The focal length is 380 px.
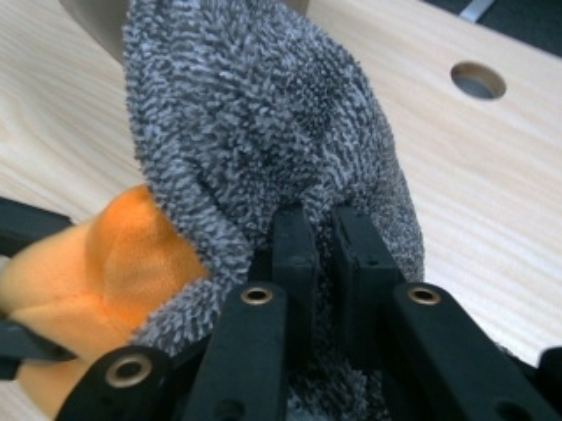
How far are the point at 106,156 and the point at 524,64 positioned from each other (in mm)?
377

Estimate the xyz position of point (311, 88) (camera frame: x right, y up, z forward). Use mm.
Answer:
(8, 31, 97)

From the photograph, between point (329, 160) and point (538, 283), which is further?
point (538, 283)

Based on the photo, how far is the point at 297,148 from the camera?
9.5cm

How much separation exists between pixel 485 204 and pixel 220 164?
23.8cm

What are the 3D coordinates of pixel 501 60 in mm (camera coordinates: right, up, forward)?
(208, 142, 356)

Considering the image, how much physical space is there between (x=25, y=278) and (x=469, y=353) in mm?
129

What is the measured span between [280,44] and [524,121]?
0.302 m

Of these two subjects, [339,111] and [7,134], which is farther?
[7,134]

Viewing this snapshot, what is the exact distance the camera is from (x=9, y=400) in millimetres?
181

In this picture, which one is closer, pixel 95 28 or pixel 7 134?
pixel 7 134

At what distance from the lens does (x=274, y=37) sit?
0.092m

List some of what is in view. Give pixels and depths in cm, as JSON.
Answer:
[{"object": "orange plush", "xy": [115, 255], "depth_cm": 8.9}, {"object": "grey cloth", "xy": [264, 113], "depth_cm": 9.0}]

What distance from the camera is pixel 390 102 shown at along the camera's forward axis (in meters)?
0.311

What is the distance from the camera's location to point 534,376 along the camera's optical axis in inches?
2.27

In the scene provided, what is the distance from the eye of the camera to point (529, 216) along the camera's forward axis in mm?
264

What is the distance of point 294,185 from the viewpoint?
9.8 centimetres

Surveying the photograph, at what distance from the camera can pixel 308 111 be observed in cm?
9.7
